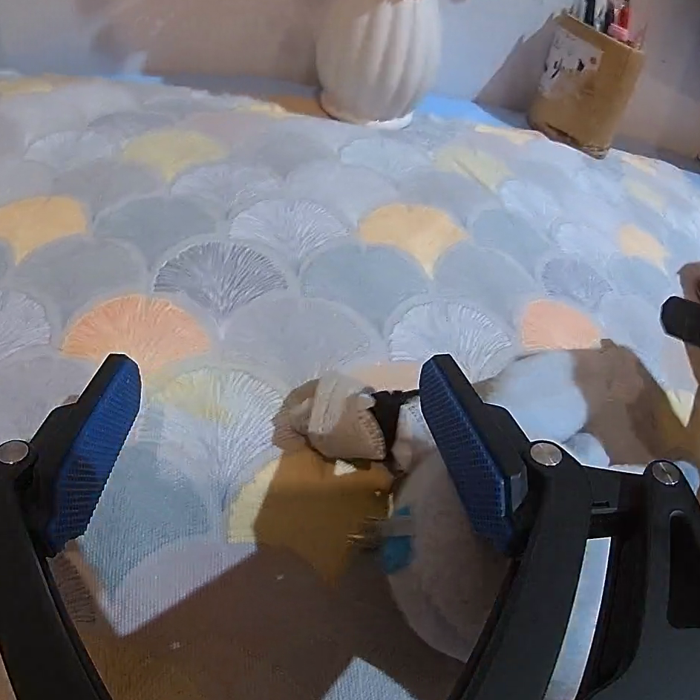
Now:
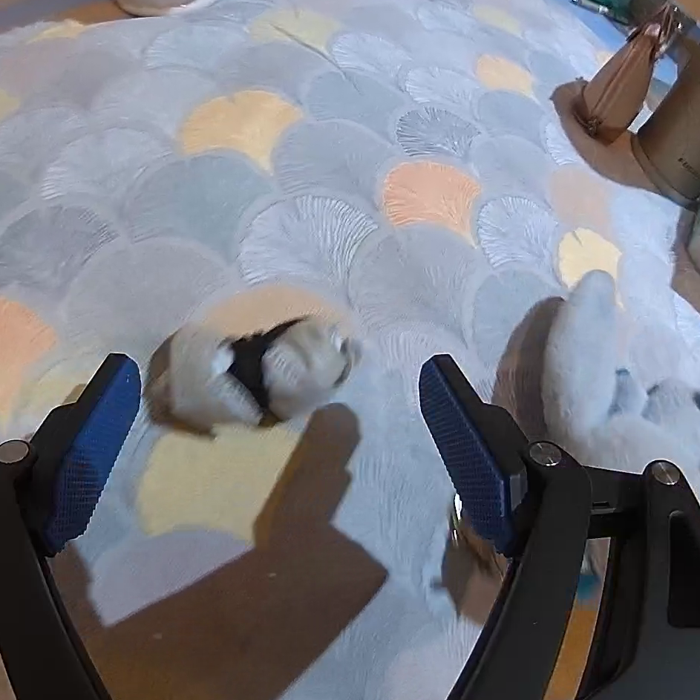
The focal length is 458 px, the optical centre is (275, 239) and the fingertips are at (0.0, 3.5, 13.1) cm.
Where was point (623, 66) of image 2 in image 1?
out of view
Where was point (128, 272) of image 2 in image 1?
[291, 317]
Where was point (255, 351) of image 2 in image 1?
[394, 401]
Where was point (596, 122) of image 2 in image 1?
out of view
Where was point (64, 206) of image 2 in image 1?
[246, 248]
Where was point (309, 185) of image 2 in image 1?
[461, 295]
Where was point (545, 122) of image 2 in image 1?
[669, 292]
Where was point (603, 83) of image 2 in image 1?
out of view
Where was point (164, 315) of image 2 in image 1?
[313, 361]
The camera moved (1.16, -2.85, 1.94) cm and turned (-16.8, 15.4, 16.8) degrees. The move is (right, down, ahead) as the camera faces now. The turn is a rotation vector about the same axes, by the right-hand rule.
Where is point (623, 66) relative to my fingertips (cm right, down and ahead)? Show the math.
In image 1: out of view, so can't triangulate
Depth by eye ≈ 20.7 cm
Right of the camera ≈ 21.5 cm
Down from the camera ≈ -10.7 cm
Offset = (right, down, depth) - fingertips = (21.5, -10.7, 20.7) - (0.0, 3.5, 13.1) = (21.5, -14.2, 7.6) cm
Between the fingers? no
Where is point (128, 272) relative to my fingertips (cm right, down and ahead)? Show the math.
In image 1: (291, 317)
Lens distortion: small
With the camera's turn undone = (291, 317) rotated by (16.8, -15.4, -16.8) degrees = (170, 193)
Shift in y = 193 - 272 = -79 px
Pixels from centre = 193 - 239 = -46 px
Depth = (focal length × move down - pixels from centre × move ahead) / shift = (458 × (-2.85) - (-46) × 1.94) / (-79) = (-1305.3 - (-89.24)) / (-79) = -1216.06 / (-79) = 15.4 cm
Right of the camera ≈ -5.1 cm
Down from the camera ≈ 1.1 cm
Offset = (right, down, depth) - fingertips = (-5.1, 1.1, 15.4) - (0.0, 3.5, 13.1) = (-5.1, -2.4, 2.3) cm
Between the fingers? no
